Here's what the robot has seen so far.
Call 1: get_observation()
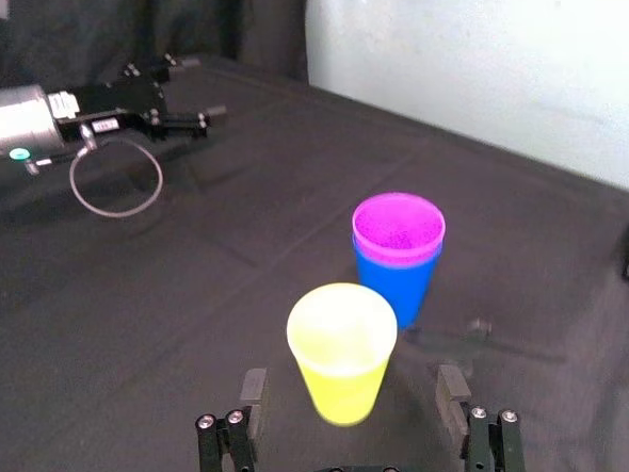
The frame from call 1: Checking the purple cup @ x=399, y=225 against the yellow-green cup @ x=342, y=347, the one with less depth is the yellow-green cup.
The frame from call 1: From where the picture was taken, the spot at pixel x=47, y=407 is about 30.5 cm away.
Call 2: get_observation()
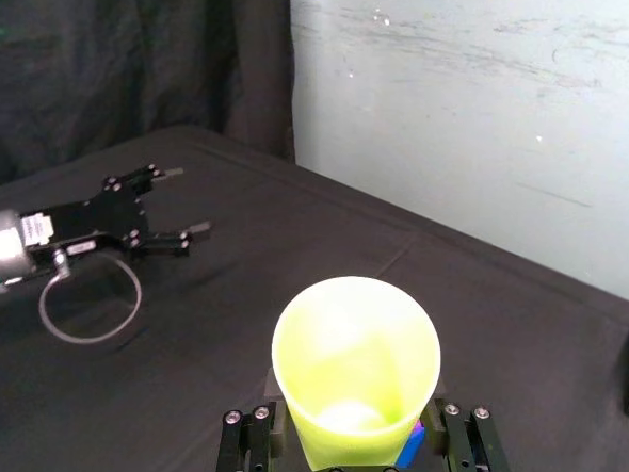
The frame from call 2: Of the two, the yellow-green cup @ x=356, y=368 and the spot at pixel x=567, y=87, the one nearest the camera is the yellow-green cup @ x=356, y=368.
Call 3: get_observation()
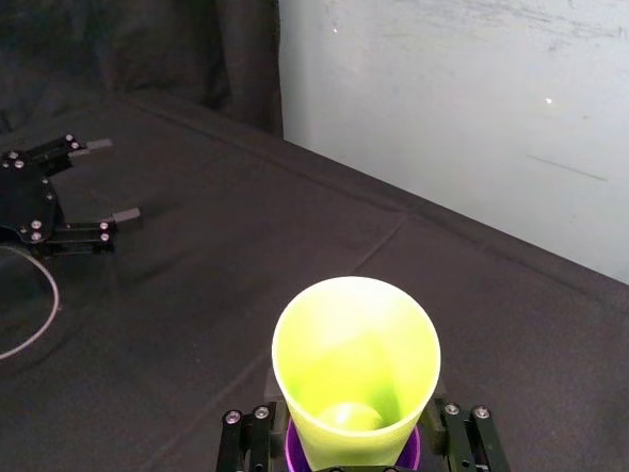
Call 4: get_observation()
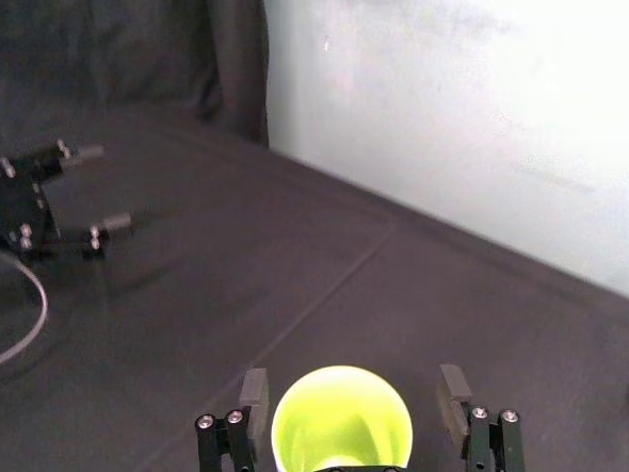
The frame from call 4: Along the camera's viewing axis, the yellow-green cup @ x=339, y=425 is 23.8 cm out.
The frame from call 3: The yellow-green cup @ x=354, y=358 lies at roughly 18.0 cm from the camera.
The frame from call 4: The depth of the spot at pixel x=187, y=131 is 68.5 cm.
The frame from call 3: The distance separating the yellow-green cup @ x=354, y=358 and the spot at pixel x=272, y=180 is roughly 38.4 cm.
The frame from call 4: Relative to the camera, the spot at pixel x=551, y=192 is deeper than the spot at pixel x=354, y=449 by 40.2 cm.
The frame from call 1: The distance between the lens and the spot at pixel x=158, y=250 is 42.7 cm.
